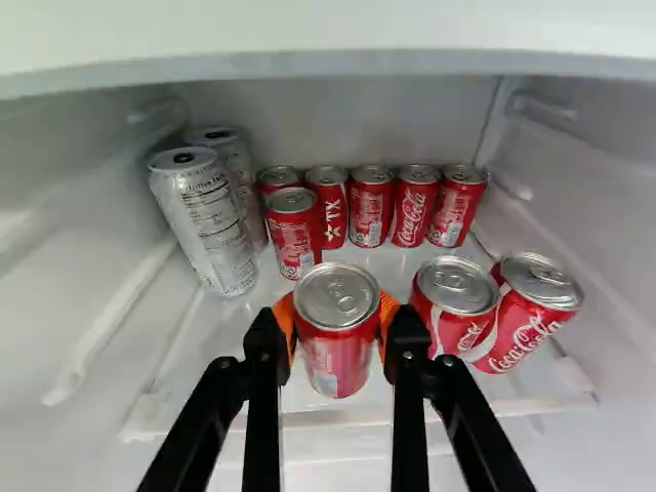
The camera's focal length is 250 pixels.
If this photo were flipped top-to-bottom, would the red can located at x=338, y=294 appear to the left or right of the silver can located at x=190, y=183? -> Right
If a fog effect that thickens with distance were added to this image, which of the silver can located at x=190, y=183 or the red can located at x=338, y=294 would look more washed out? -> The silver can
A sideways reach starts at the silver can located at x=190, y=183 and ends at the red can located at x=338, y=294. Which image direction is that, left or right? -> Right
